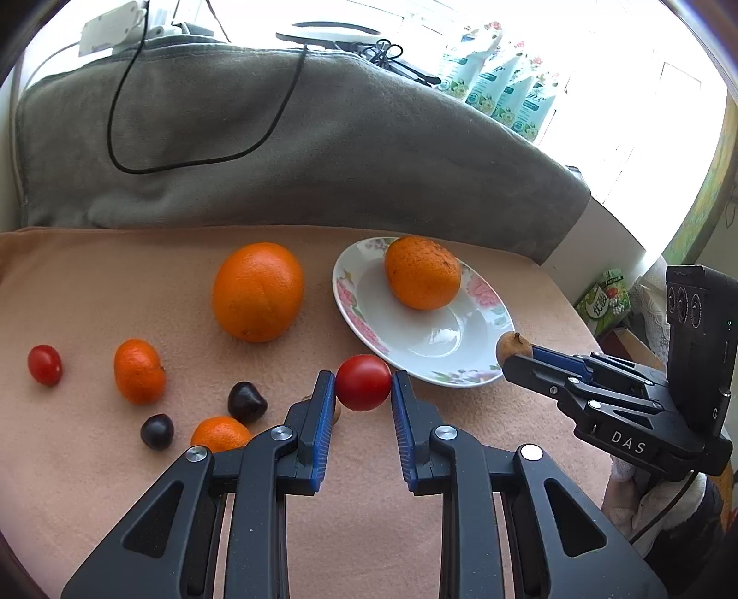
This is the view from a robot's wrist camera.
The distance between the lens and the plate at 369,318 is 22.8 centimeters.
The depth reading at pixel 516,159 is 28.4 centimeters.
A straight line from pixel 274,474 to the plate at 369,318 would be 17.1 centimeters long.
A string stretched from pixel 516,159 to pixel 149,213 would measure 41.8 centimeters.
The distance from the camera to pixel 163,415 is 12.7 centimeters.
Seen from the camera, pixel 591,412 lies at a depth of 9.7 centimeters.
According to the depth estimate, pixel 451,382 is 18.4 centimeters from the camera.
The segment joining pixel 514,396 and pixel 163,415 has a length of 27.8 centimeters.
